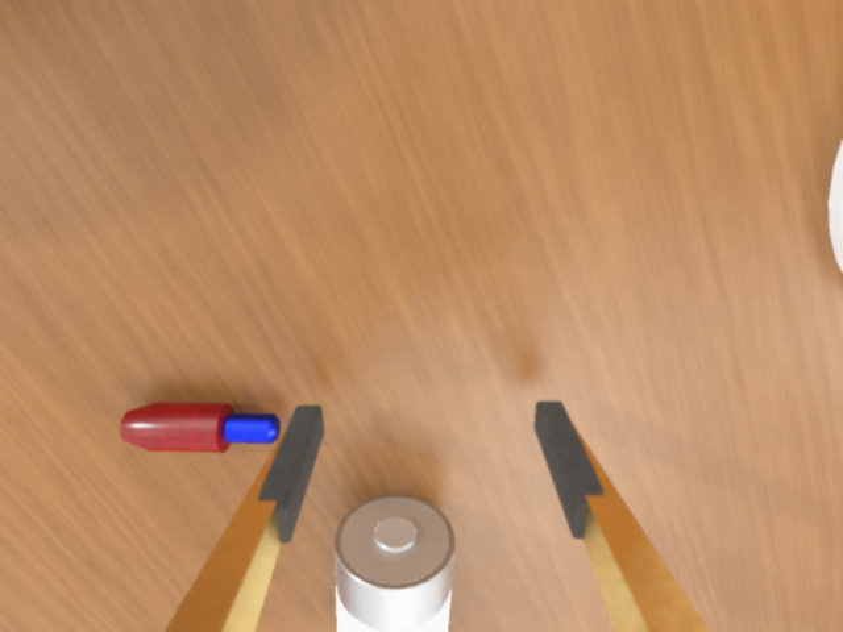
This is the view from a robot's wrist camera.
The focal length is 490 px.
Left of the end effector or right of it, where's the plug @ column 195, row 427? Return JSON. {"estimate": "left"}
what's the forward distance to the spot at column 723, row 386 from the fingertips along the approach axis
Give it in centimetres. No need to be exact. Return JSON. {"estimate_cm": 1}
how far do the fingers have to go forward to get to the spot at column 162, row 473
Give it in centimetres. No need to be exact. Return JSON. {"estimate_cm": 1}
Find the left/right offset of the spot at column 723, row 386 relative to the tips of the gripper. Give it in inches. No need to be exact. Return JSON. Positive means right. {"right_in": 3}
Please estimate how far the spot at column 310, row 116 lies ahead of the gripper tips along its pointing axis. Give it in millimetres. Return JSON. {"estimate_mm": 12}
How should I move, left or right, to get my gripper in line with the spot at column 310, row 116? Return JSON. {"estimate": "left"}
